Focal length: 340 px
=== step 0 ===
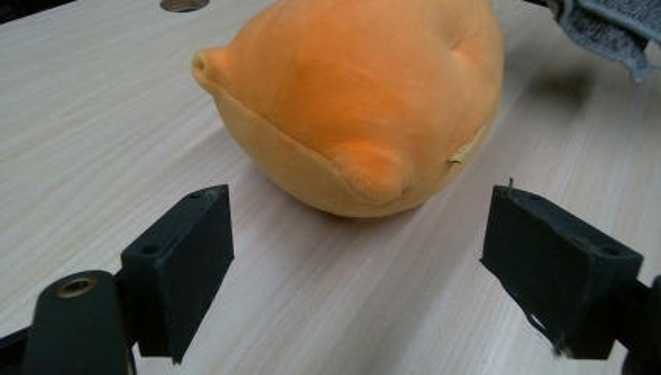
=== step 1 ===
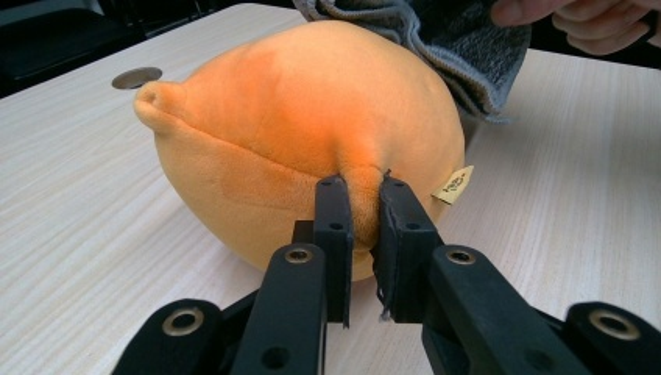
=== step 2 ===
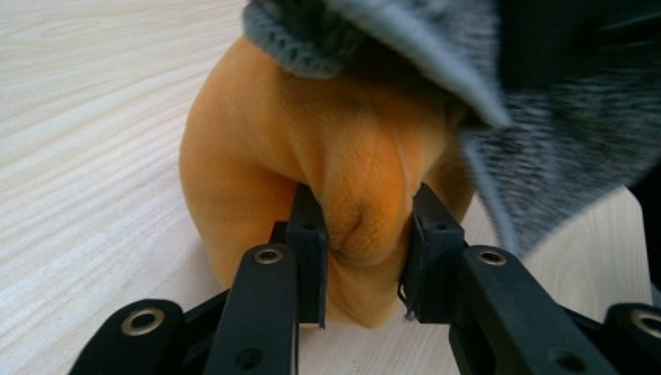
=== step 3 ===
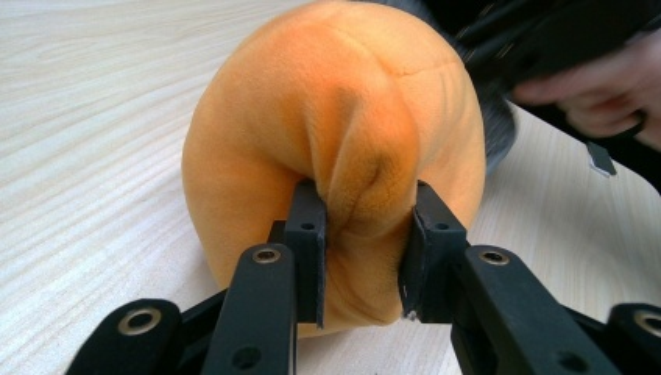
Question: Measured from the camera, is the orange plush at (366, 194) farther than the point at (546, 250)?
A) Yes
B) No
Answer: B

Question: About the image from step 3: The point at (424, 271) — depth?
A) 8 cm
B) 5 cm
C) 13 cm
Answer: A

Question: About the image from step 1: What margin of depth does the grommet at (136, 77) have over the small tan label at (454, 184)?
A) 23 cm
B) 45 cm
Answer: A

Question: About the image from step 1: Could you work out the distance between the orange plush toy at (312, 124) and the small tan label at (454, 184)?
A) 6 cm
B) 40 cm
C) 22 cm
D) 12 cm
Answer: A

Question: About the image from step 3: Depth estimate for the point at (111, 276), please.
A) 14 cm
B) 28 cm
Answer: A

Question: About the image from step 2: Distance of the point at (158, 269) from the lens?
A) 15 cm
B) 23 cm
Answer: A

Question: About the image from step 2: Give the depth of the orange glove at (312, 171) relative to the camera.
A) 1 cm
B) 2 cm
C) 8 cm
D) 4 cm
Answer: C

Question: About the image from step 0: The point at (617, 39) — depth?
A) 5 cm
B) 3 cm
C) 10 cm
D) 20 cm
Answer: D

